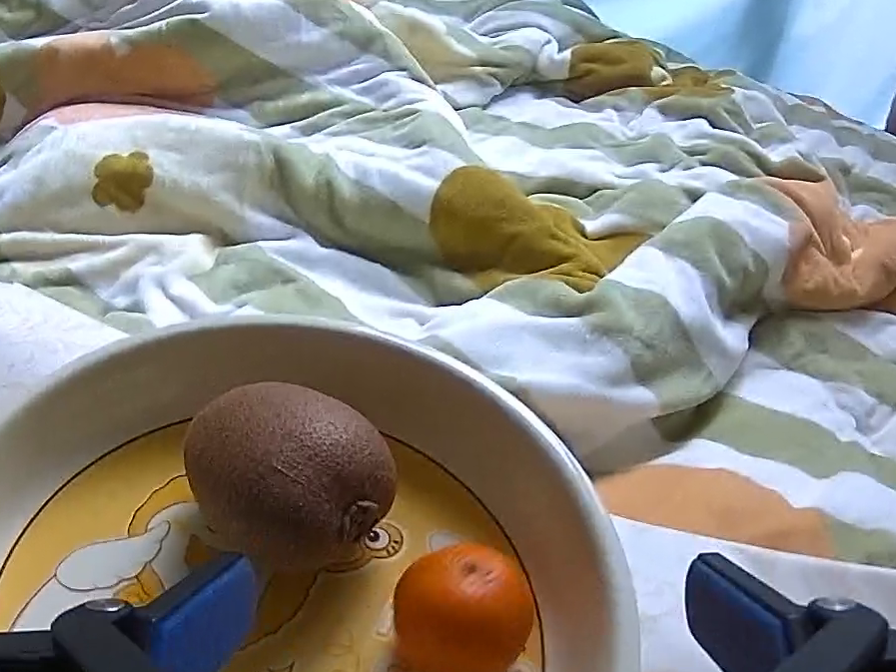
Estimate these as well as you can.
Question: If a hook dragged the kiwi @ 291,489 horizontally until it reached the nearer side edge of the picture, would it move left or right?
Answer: left

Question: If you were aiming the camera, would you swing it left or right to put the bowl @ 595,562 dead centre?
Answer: right

